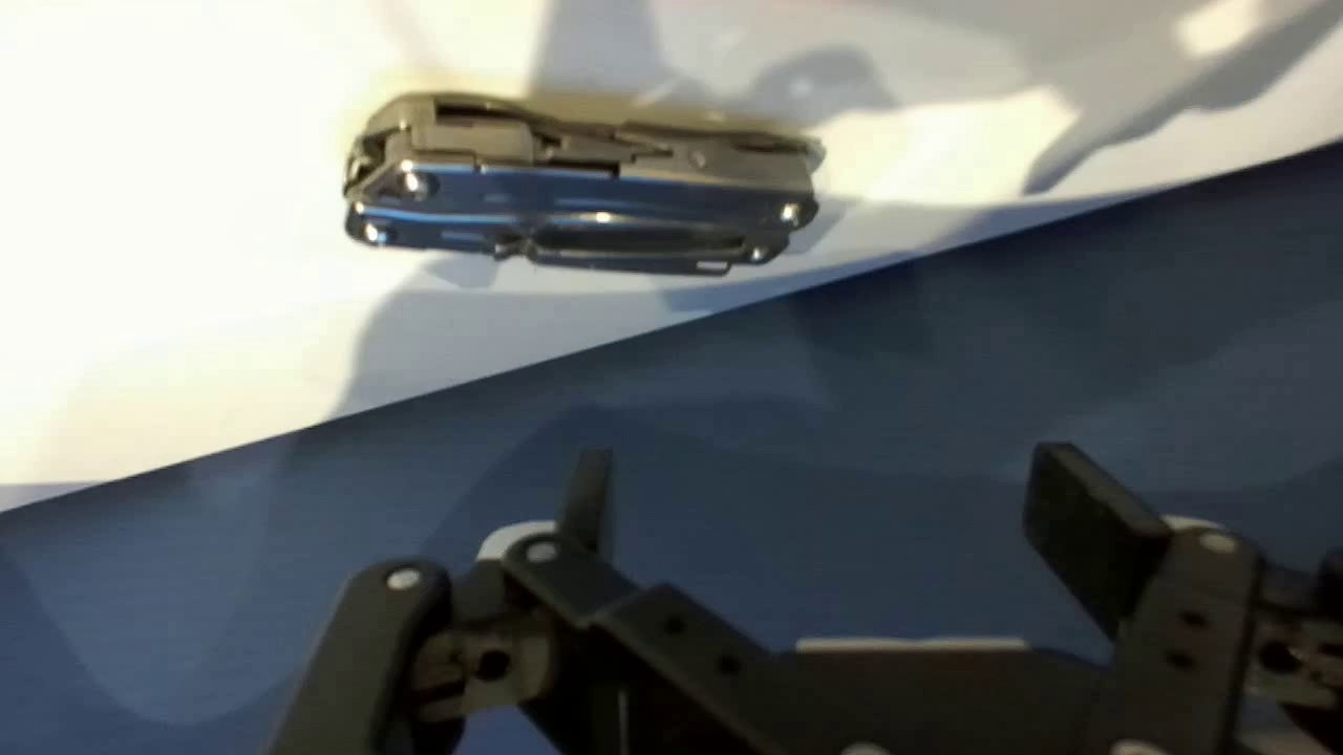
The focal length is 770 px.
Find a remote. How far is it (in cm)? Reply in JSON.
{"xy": [589, 200], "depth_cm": 15.6}
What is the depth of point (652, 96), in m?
0.152
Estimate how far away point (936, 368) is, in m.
0.225
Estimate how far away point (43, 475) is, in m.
0.312
